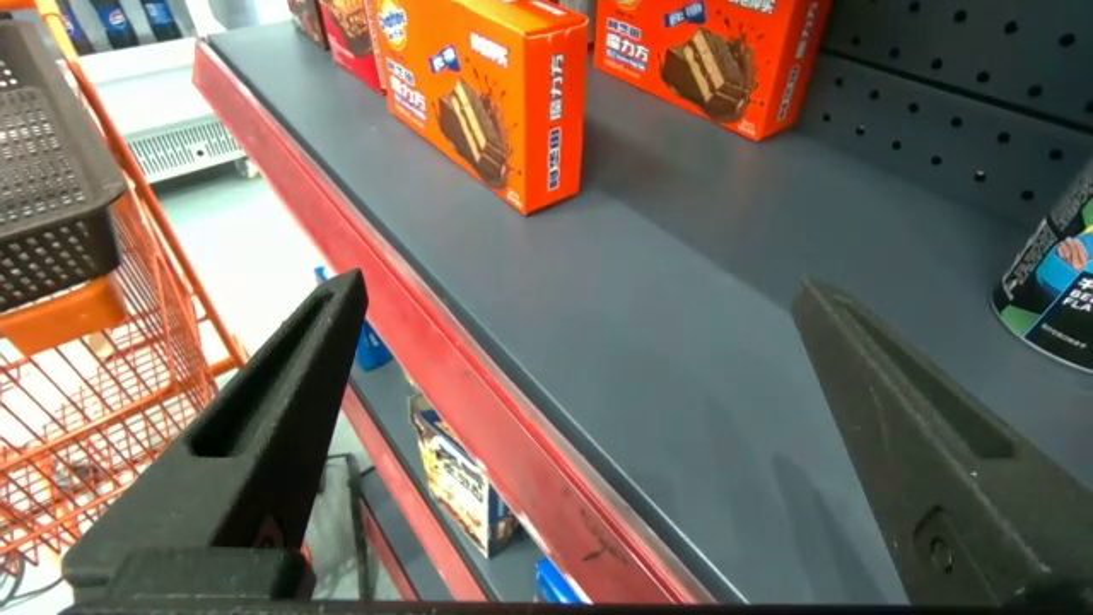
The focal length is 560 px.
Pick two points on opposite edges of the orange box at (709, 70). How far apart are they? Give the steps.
Actual size: about 18.1 cm
Edges: (600, 70), (812, 70)
Size in pixels = 812 - 600 = 212 px
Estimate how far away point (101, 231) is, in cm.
44.9
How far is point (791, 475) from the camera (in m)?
0.22
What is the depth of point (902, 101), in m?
0.37
